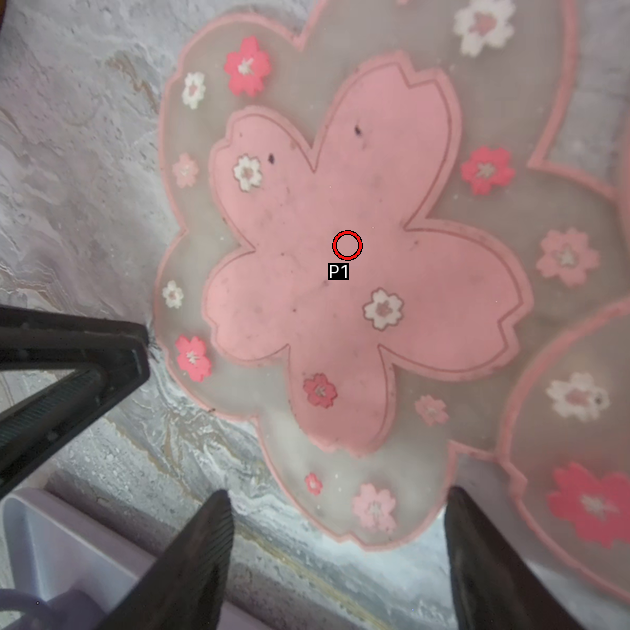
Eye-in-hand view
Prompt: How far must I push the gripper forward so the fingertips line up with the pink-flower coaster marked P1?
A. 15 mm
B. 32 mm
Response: B

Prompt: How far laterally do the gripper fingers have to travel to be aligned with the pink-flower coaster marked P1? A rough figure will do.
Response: Right by 5 mm

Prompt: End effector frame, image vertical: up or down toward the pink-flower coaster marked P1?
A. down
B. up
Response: B

